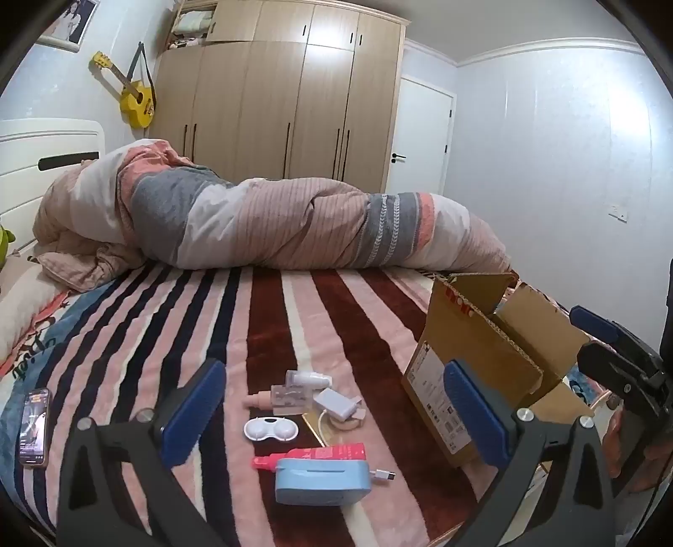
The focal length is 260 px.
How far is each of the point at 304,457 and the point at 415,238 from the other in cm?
58.8

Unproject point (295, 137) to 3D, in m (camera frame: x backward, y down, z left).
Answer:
(-1.833, -1.192, 0.328)

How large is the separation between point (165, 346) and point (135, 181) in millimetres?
412

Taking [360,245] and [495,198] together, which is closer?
[360,245]

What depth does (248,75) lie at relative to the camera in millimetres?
1471

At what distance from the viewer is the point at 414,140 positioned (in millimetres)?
2562

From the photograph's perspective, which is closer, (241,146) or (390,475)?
(390,475)

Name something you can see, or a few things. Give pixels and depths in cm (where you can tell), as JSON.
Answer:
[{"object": "rolled duvet", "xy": [274, 223], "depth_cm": 58.3}, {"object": "red tube", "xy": [320, 455]}, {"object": "light blue case", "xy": [323, 481], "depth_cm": 16.1}, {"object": "phone", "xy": [34, 427]}, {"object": "white charger", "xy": [335, 403], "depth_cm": 29.2}]

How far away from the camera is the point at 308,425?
0.278 m

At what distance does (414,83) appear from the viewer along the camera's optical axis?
7.213ft

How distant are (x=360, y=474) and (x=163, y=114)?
97.01 inches

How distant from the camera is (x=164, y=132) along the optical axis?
1.501 meters

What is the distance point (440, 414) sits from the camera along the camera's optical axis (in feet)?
0.844

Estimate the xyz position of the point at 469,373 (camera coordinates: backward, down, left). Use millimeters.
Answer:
(-93, 37, -56)

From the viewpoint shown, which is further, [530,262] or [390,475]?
[530,262]

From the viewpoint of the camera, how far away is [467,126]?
2298mm

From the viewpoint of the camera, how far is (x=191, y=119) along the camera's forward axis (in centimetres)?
152.9

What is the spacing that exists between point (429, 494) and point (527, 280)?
2277 mm
